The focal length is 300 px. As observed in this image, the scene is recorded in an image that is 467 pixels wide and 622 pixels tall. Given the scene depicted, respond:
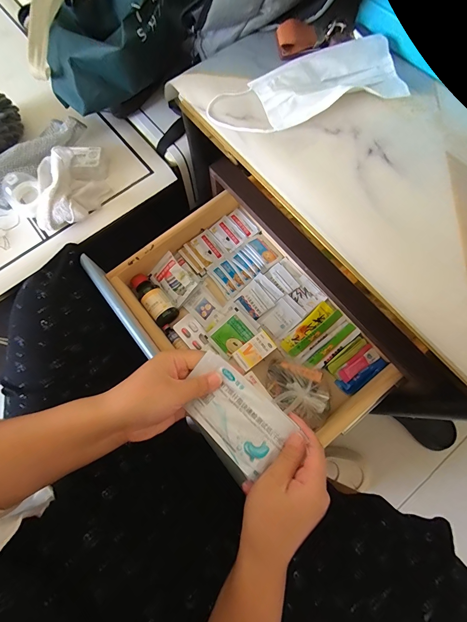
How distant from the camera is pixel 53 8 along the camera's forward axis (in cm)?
41.9

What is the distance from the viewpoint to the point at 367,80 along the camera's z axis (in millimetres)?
365

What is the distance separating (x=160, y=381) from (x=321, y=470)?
165 millimetres

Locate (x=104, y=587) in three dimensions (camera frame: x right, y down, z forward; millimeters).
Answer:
(-131, 280, 308)

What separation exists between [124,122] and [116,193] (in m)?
0.16

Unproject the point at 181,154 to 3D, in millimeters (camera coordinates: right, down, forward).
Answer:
(-90, -273, 530)

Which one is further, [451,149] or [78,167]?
[78,167]

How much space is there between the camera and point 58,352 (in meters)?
0.42

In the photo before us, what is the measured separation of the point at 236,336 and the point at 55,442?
0.991 ft

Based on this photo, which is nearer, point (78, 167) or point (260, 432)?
point (260, 432)

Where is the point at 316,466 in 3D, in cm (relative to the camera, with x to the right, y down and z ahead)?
(7.3, 13.7, 26.8)

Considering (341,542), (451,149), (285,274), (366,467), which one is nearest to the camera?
(451,149)

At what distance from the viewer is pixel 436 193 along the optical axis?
32.2cm

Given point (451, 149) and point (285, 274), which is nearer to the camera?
point (451, 149)

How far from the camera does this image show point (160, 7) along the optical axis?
0.41m

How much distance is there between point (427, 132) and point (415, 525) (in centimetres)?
48.6

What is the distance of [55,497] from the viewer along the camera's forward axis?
374mm

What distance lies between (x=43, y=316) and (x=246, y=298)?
30.9cm

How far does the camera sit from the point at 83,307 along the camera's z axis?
0.45 meters

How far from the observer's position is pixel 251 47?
40.3 cm

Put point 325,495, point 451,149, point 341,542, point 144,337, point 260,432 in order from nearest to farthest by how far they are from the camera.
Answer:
point 325,495 → point 260,432 → point 451,149 → point 341,542 → point 144,337

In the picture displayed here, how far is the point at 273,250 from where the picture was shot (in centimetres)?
56.3

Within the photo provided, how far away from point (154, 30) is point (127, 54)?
5.0cm
